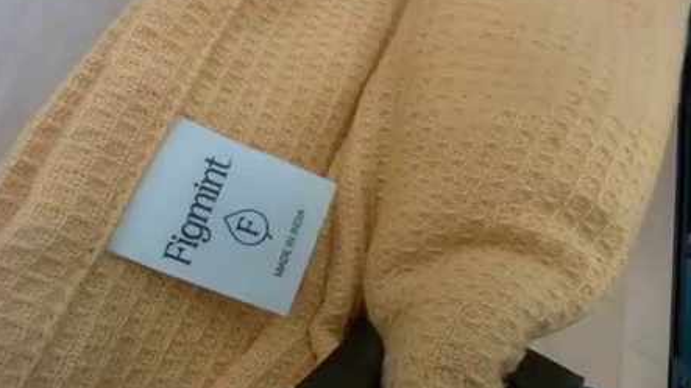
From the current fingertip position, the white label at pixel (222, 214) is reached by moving four centimetres left, three centimetres up and zero centimetres forward.
